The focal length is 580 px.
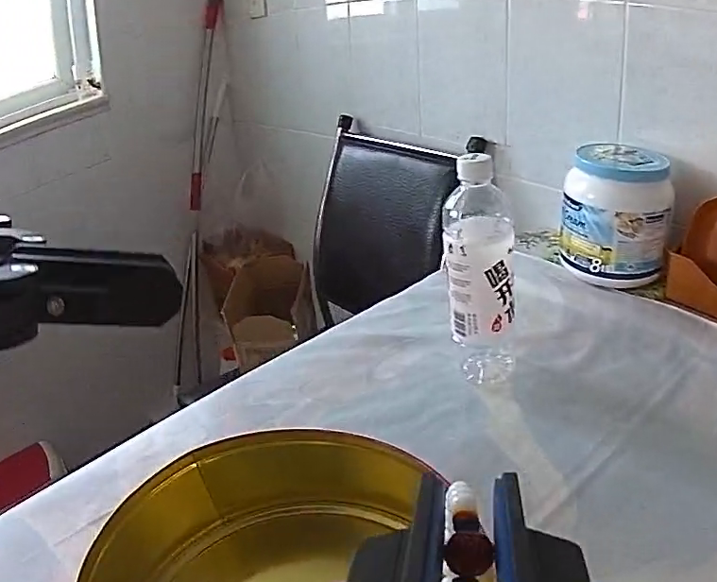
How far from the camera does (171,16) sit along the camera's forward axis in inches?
55.20

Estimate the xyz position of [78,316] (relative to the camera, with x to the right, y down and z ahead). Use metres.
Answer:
(-0.078, 0.005, 0.146)

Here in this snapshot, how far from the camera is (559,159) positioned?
816 millimetres

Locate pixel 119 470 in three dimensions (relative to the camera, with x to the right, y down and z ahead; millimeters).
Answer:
(-237, 164, 506)

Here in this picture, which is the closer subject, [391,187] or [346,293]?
[391,187]

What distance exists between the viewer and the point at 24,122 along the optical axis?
4.105 feet

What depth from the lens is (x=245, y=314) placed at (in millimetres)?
1109

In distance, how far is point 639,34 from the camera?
63.7 centimetres

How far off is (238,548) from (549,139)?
0.70 m

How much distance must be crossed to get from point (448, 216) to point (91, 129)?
4.042 ft

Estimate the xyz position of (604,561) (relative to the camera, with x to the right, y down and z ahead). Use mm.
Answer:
(173, 197, 359)

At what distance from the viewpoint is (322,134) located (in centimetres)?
128.0

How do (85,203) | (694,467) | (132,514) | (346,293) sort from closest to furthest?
(132,514) < (694,467) < (346,293) < (85,203)

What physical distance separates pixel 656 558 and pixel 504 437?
0.583 feet

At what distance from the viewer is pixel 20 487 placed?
132.9 centimetres

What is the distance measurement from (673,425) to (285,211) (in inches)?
48.16

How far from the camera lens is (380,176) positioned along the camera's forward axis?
1.07 m

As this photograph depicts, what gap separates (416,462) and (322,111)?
1029mm

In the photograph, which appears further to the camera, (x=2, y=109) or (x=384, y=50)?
(x=2, y=109)

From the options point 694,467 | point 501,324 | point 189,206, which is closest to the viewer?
point 694,467

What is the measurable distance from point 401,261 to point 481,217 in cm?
56.3

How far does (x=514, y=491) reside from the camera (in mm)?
109

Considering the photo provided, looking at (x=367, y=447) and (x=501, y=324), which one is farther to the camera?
(x=501, y=324)
